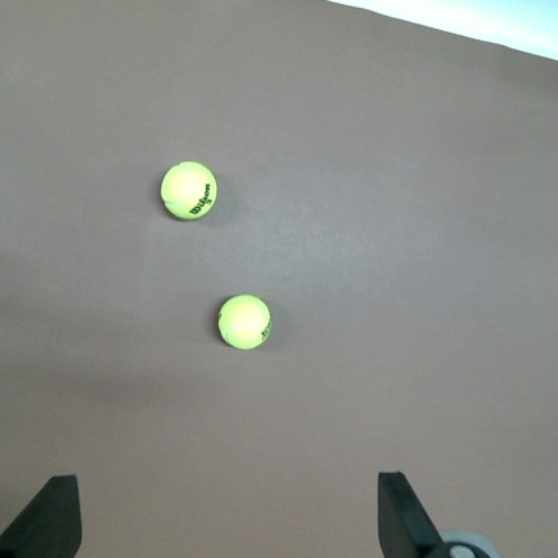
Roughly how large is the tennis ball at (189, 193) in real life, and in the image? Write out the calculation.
Real span ≈ 6.8 cm
Opposite edges: (189, 161), (189, 219)
Span in the image = 219 − 161 = 58 px
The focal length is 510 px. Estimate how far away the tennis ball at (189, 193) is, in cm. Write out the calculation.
Depth = focal length × real span / span in the image = 510 × 6.8 / 58 = 59.8 cm
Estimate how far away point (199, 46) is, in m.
0.645
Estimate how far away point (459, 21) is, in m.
0.685
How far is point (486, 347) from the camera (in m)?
0.724
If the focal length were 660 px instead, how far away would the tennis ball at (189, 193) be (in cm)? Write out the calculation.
Depth = focal length × real span / span in the image = 660 × 6.8 / 58 = 77.4 cm
